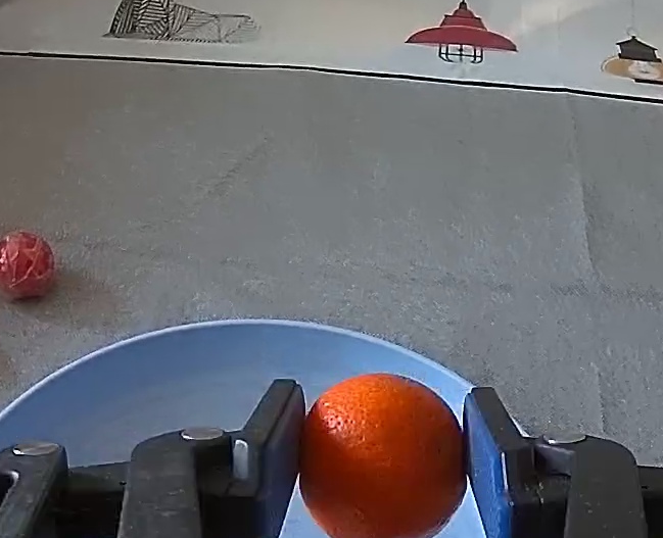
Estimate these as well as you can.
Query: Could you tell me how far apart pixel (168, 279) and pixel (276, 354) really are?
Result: Around 9.1 centimeters
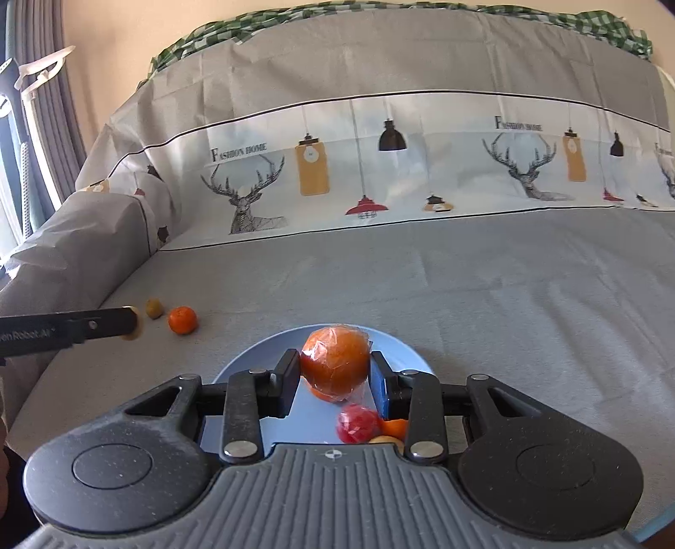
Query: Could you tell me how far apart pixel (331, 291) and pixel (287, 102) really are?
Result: Around 42.7 centimeters
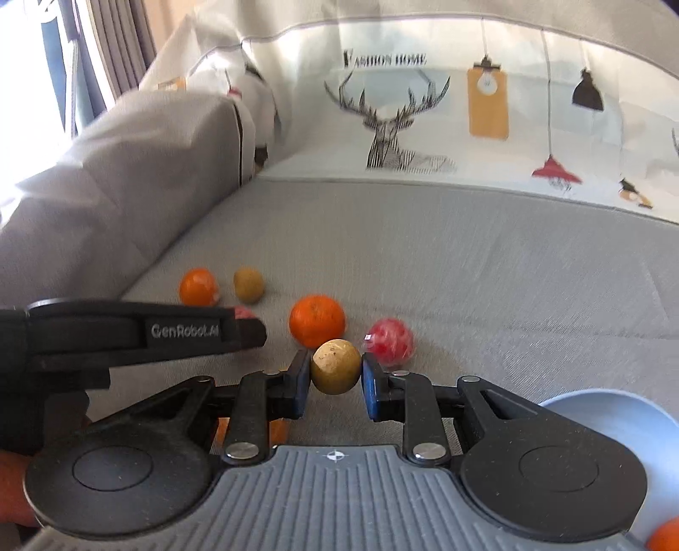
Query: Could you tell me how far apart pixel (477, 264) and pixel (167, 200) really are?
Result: Around 30.8 centimeters
